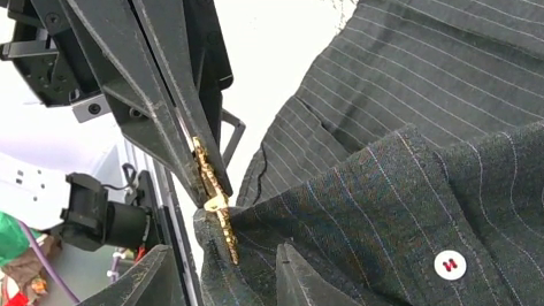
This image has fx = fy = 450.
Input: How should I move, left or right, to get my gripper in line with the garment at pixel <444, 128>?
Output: right
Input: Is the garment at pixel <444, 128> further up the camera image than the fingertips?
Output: yes
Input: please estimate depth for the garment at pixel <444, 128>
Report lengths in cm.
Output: 32.6 centimetres
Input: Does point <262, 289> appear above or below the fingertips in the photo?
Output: below
